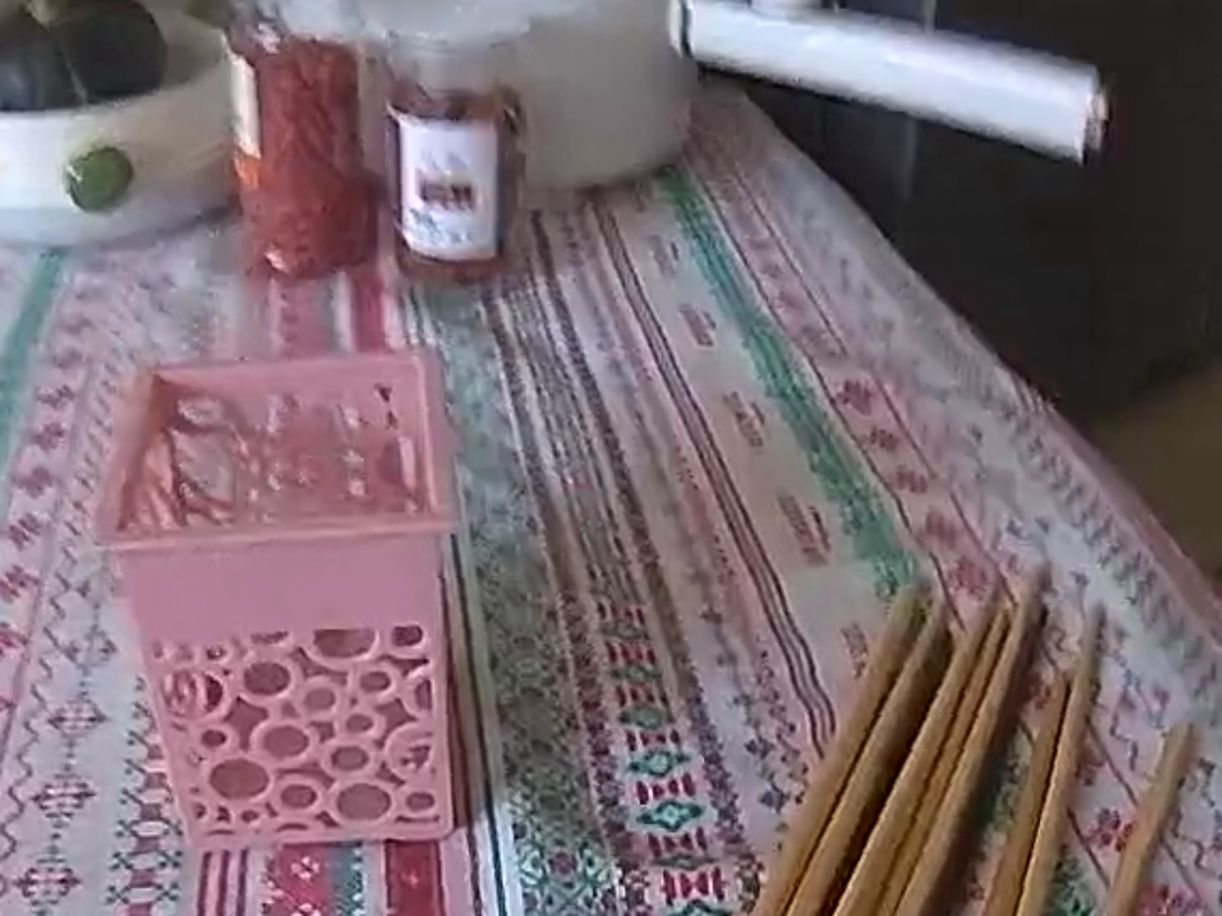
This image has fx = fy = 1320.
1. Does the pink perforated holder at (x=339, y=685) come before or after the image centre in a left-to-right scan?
before
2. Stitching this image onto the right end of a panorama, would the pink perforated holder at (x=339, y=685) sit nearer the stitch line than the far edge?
yes
